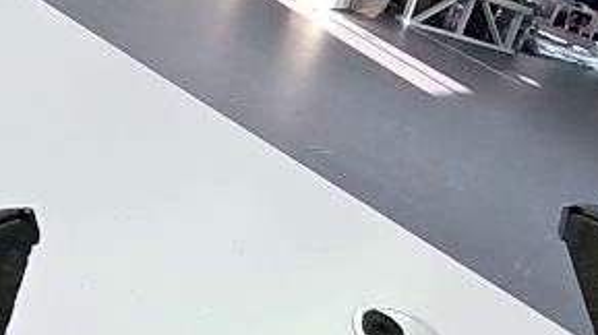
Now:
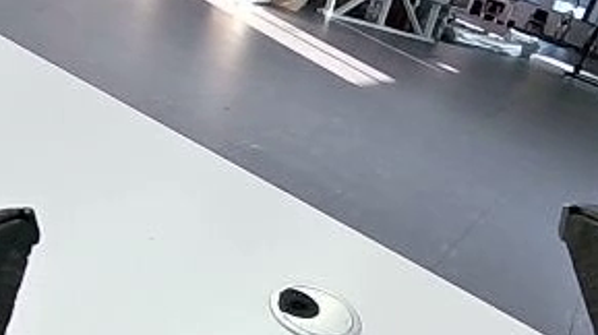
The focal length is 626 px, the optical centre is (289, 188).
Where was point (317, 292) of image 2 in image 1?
[402, 316]
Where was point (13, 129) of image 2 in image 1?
[103, 129]
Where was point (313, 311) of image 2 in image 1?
out of view
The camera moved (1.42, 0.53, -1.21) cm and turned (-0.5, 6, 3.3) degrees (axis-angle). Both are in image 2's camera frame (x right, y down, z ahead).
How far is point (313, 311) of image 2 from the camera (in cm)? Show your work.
In image 1: out of view, so can't triangulate
Depth by eye ≈ 37.8 cm
